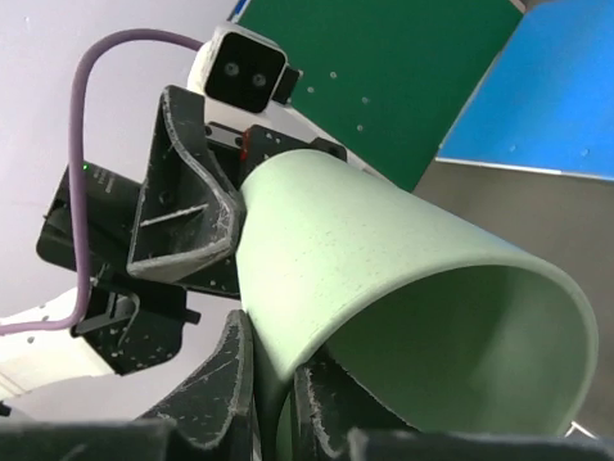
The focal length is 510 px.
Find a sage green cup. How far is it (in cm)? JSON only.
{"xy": [464, 329], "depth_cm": 16.3}
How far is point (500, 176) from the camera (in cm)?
57.8
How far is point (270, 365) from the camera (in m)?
0.102
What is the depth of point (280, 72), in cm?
30.1
